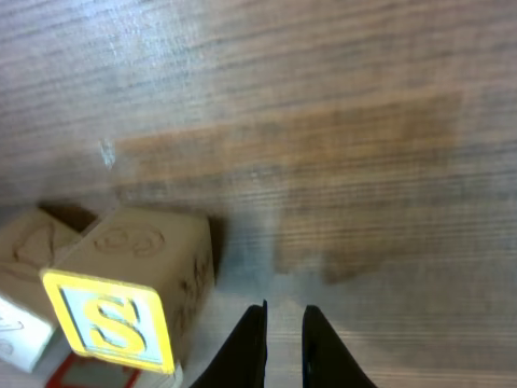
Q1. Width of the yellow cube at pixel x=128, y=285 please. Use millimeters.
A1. 39 millimeters

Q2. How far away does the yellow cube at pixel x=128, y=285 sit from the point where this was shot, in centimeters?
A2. 7.5 centimeters

